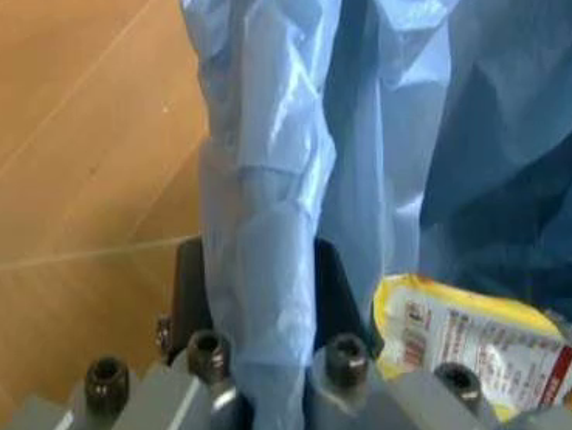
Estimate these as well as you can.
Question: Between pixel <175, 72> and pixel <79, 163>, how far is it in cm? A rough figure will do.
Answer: About 13 cm, straight-line.

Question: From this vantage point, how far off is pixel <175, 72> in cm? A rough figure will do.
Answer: Estimated at 55 cm.

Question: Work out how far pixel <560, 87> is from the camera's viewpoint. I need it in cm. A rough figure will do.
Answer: Depth: 19 cm.

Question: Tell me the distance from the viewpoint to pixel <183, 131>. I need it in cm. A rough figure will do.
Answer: Its depth is about 52 cm.

